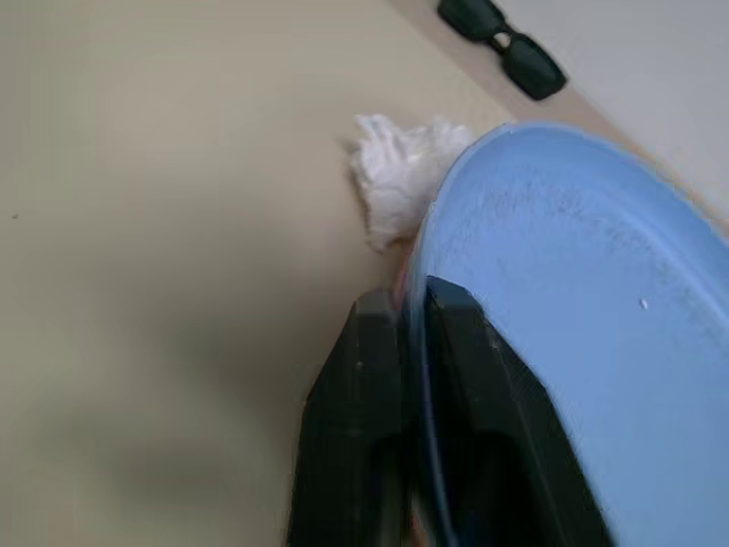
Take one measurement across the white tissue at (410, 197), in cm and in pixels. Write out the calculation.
Actual size: about 4.7 cm
Endpoints: (409, 236), (413, 128)
Size in the image = sqrt((413 - 409)^2 + (236 - 128)^2) = 108 px
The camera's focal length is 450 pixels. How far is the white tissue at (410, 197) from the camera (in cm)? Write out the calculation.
Depth = focal length * actual size / size in the image = 450 * 4.7 / 108 = 19.6 cm
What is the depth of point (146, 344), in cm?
12.6
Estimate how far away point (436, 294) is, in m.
0.080
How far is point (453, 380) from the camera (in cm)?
6.4
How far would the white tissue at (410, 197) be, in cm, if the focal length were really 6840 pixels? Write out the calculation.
Depth = focal length * actual size / size in the image = 6840 * 4.7 / 108 = 297.7 cm
